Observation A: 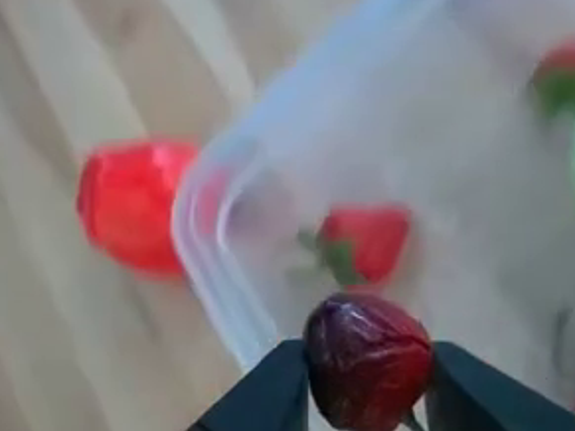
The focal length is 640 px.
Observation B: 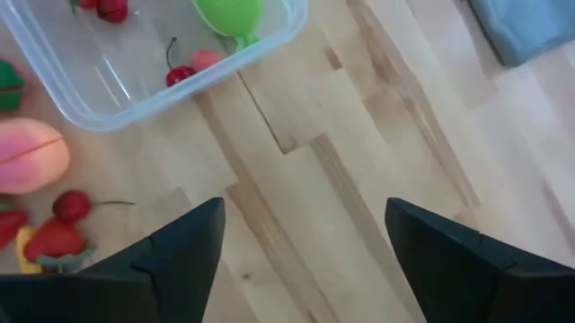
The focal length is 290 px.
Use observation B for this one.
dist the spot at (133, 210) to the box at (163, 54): 13.2 centimeters
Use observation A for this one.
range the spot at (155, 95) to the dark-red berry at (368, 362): 26.1 centimeters
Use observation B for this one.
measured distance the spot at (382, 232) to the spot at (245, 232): 12.3 centimeters
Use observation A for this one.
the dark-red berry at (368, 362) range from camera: 9.4 centimeters
